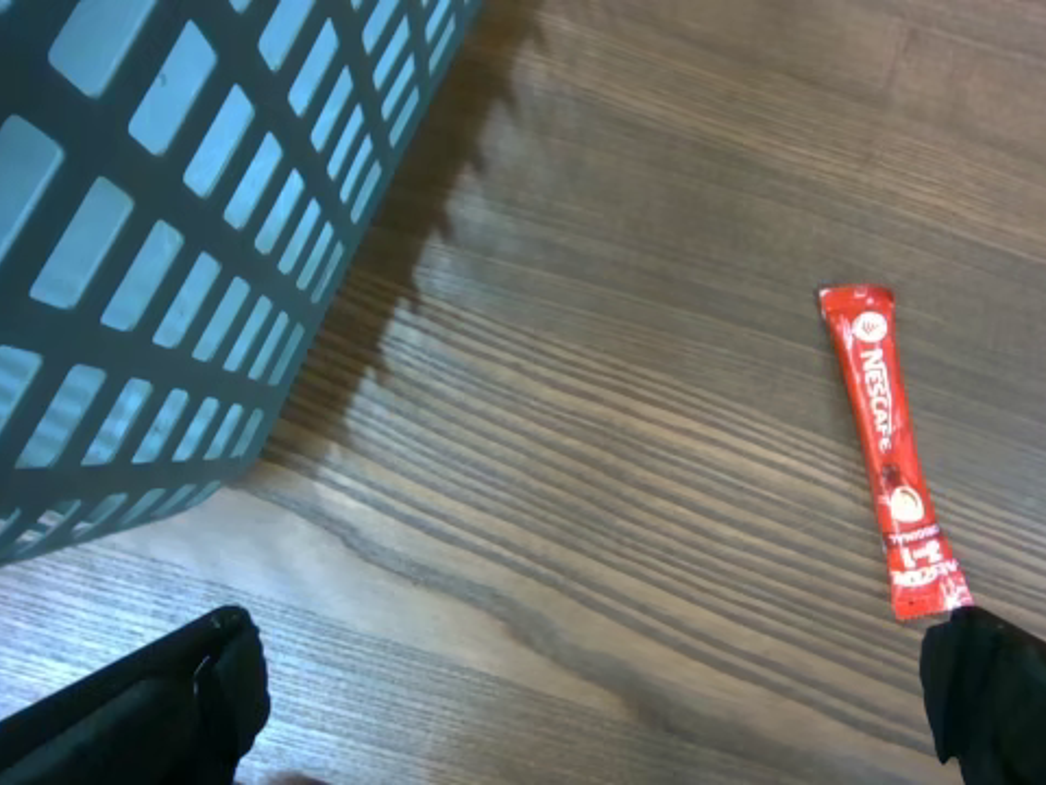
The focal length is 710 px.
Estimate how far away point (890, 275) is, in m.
0.34
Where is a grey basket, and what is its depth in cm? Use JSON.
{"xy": [155, 140], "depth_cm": 14.9}
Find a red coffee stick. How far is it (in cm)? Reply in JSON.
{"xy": [931, 589], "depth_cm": 31.5}
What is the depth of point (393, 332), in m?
0.33
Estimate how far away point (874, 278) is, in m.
0.34
